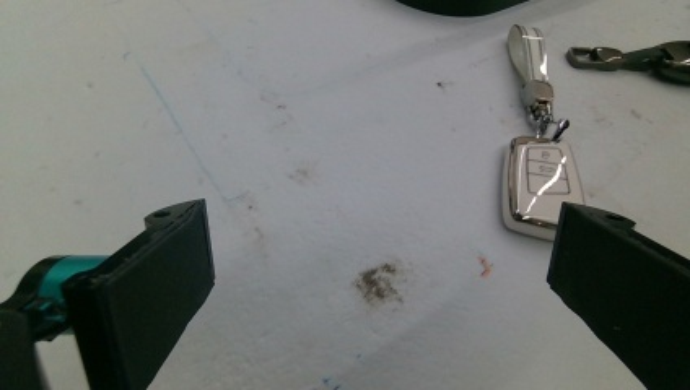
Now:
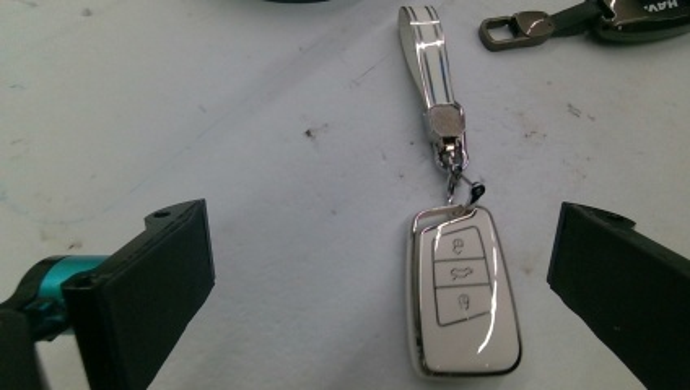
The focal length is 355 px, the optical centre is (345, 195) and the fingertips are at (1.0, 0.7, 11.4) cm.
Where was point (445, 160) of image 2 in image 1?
[537, 113]
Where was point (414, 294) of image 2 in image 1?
[509, 178]
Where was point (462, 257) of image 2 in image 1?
[548, 161]
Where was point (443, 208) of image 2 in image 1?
[534, 137]
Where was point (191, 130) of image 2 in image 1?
[359, 65]
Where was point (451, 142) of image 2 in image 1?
[543, 103]
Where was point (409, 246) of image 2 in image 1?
[507, 154]
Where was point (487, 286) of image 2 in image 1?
[564, 180]
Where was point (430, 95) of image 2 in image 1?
[531, 73]
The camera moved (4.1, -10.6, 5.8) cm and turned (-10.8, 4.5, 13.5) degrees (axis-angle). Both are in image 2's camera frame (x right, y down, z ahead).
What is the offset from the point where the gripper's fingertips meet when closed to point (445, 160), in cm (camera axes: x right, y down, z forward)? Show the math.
Match in image 1: (537, 113)
Lens distortion: small
With the camera's turn undone = (537, 113) rotated by (10.8, -4.5, -13.5) degrees = (482, 1)
Shift in y = 1 - 160 = -159 px
Pixels from centre = 1 - 195 = -194 px
Depth = (focal length × move down - pixels from centre × move ahead) / shift = (355 × (-10.6) - (-194) × 5.8) / (-159) = (-3763 - (-1125.2)) / (-159) = -2637.8 / (-159) = 16.6 cm
Right of the camera = (x - centre x) × depth / focal length = (445 - 345) × 16.6 / 355 = 4.7 cm
Down from the camera = (y - centre y) × depth / focal length = (160 - 195) × 16.6 / 355 = -1.6 cm
From the fingertips = (right, down, depth) - fingertips = (4.7, -1.6, 16.6) - (1.0, 0.7, 11.4) = (3.7, -2.3, 5.2) cm
Would the fingertips close on that exact spot? no
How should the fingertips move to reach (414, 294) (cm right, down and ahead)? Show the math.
Match in image 1: (509, 178)
Lens distortion: small
With the camera's turn undone = (509, 178) rotated by (10.8, -4.5, -13.5) degrees = (465, 76)
Shift in y = 76 - 294 = -218 px
Pixels from centre = 76 - 195 = -119 px
Depth = (focal length × move down - pixels from centre × move ahead) / shift = (355 × (-10.6) - (-119) × 5.8) / (-218) = (-3763 - (-690.2)) / (-218) = -3072.8 / (-218) = 14.1 cm
Right of the camera = (x - centre x) × depth / focal length = (414 - 345) × 14.1 / 355 = 2.7 cm
Down from the camera = (y - centre y) × depth / focal length = (294 - 195) × 14.1 / 355 = 3.9 cm
From the fingertips = (right, down, depth) - fingertips = (2.7, 3.9, 14.1) - (1.0, 0.7, 11.4) = (1.7, 3.2, 2.7) cm
Would the fingertips close on that exact spot? no
